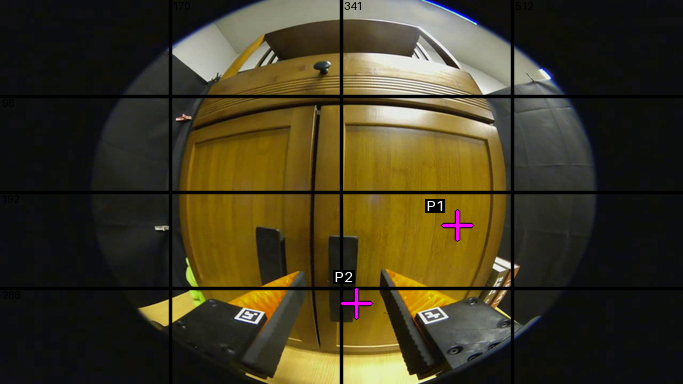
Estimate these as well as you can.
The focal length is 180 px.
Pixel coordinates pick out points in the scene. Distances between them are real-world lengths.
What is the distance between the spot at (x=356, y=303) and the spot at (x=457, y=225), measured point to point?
18.2 cm.
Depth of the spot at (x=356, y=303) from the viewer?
19.6 cm.
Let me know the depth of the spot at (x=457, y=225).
18.4 cm.
